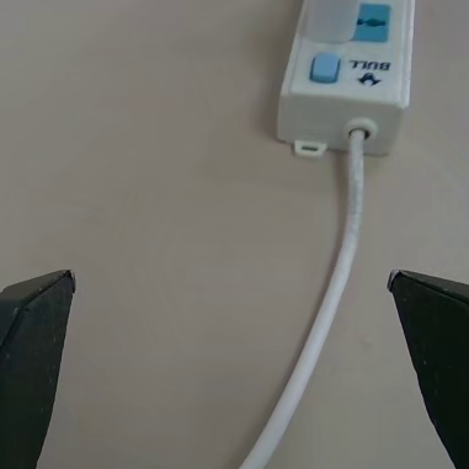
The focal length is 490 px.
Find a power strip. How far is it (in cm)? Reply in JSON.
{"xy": [347, 80], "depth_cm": 22.7}
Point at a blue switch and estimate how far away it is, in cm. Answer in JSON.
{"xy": [325, 68], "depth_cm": 22.8}
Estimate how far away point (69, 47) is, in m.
0.301
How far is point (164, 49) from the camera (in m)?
0.293
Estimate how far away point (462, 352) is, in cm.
7.7
